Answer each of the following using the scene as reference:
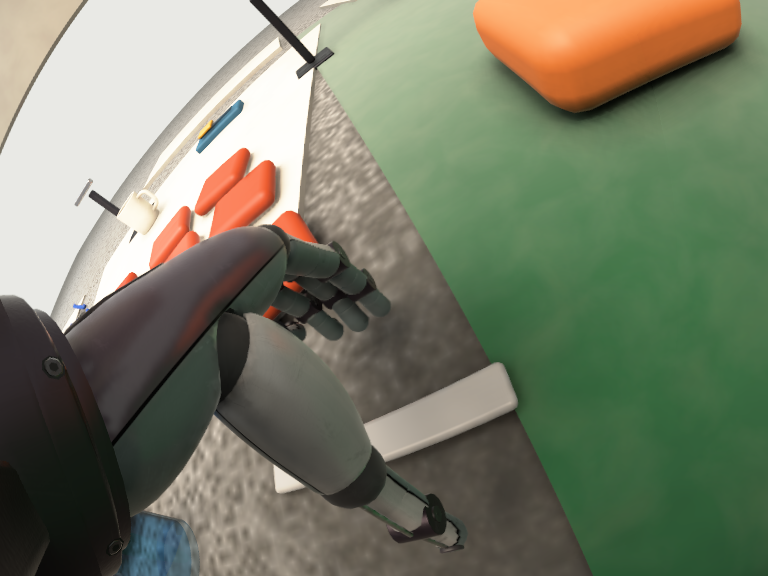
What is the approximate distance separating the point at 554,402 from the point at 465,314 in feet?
0.25

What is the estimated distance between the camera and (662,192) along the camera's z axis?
17.8 centimetres

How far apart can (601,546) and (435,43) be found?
56.3 centimetres

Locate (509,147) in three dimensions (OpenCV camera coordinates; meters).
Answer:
(0.098, -0.110, 0.269)

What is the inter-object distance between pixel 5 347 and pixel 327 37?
3.470 ft

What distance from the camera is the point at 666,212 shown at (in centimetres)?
17.2

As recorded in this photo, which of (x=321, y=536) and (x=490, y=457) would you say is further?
(x=321, y=536)

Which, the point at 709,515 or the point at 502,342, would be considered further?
the point at 502,342

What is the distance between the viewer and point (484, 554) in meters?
0.15

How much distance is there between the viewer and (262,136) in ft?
2.06

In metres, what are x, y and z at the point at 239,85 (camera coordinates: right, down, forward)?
(-0.559, -0.783, 1.229)

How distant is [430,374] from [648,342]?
127mm

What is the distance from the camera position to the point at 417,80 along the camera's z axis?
41.0 cm

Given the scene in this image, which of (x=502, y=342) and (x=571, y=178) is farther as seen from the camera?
(x=571, y=178)

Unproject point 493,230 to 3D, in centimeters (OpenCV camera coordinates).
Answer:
(7.3, -3.8, 24.0)

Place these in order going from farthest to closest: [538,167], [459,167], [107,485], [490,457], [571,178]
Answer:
[459,167], [538,167], [571,178], [490,457], [107,485]

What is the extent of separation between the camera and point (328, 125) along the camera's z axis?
0.50m

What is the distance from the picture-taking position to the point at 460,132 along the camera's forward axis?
12.27 inches

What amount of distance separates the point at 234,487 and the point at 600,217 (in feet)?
1.11

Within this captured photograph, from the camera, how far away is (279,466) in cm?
8.8

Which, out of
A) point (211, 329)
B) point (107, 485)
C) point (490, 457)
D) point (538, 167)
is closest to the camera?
point (107, 485)

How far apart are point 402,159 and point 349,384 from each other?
0.693 ft

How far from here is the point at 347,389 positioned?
0.826 ft
